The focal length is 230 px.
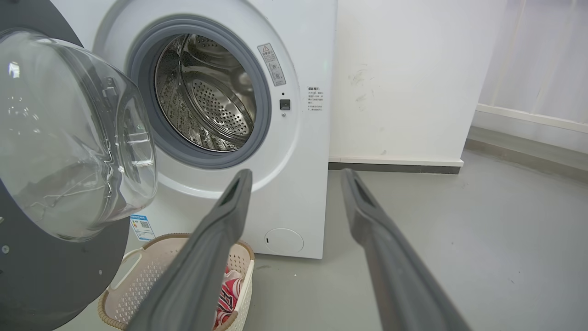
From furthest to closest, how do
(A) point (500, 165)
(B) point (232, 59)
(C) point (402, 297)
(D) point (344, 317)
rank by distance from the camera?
(A) point (500, 165) → (B) point (232, 59) → (D) point (344, 317) → (C) point (402, 297)

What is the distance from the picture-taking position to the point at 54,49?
0.26 meters

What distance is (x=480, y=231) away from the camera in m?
0.78

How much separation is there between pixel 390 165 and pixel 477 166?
1.614 ft

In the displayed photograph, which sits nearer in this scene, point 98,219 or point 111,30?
point 98,219

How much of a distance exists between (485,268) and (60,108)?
3.322ft

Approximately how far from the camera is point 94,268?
13.03 inches

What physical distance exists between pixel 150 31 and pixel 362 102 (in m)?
0.83

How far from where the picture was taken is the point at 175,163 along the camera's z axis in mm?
595

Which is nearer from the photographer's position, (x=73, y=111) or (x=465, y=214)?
(x=73, y=111)

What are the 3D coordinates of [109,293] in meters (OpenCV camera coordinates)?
(-0.385, 0.277, 0.461)

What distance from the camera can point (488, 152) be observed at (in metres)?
1.28

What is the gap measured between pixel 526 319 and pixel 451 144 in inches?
29.10

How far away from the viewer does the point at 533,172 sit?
1.09 metres

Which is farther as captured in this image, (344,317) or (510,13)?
(510,13)

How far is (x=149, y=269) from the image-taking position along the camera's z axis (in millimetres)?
580

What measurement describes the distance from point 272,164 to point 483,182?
1073mm

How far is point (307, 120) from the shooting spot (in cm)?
47.4

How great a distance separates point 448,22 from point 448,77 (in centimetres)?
20.6

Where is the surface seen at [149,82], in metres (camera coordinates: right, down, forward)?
(-0.349, -0.197, 0.550)

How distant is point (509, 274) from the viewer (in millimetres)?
624

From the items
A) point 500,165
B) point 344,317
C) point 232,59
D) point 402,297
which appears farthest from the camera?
point 500,165

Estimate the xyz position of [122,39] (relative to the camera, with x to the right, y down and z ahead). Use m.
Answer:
(-0.360, -0.262, 0.471)
